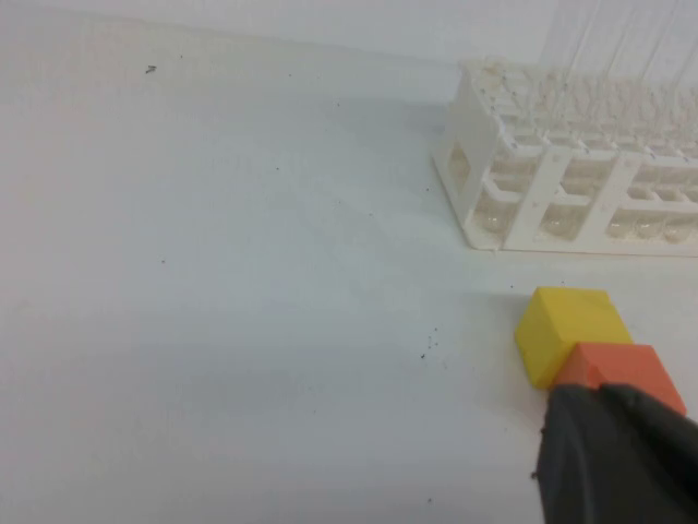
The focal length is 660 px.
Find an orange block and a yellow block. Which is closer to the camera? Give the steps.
Orange block: pixel (594, 365), depth: about 26.4 cm
Yellow block: pixel (563, 317), depth: about 29.5 cm
Comparison: 26.4 < 29.5
Closer to the camera: orange block
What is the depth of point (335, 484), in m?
0.256
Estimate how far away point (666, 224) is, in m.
0.387
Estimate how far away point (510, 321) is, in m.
0.340
